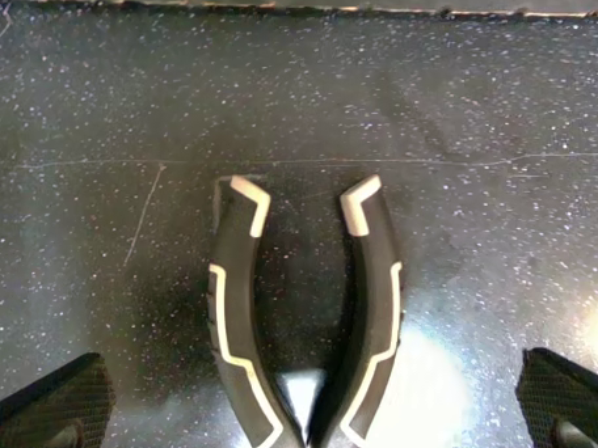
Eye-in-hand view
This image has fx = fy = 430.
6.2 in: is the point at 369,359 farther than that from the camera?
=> No
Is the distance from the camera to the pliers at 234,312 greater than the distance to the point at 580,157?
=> No
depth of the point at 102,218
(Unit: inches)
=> 5.0 in
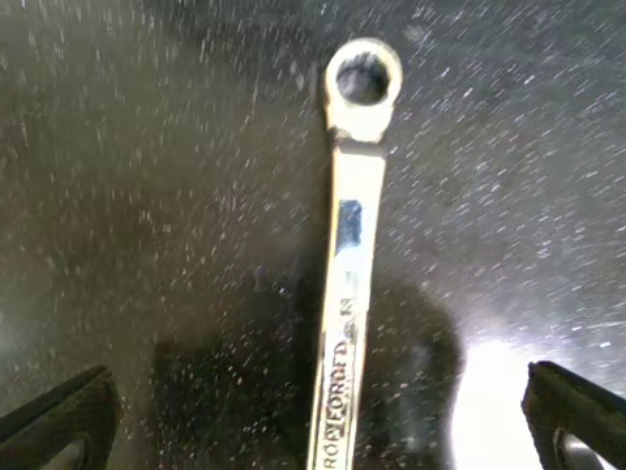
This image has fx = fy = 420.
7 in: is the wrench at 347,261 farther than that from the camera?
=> No
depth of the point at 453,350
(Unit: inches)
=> 4.8 in
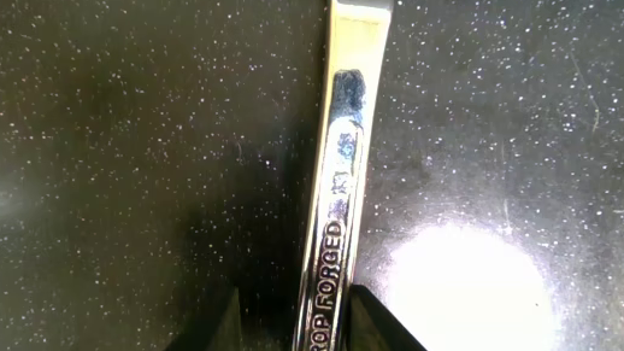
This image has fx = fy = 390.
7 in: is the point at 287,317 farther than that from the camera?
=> No
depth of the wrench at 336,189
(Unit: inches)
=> 3.7 in
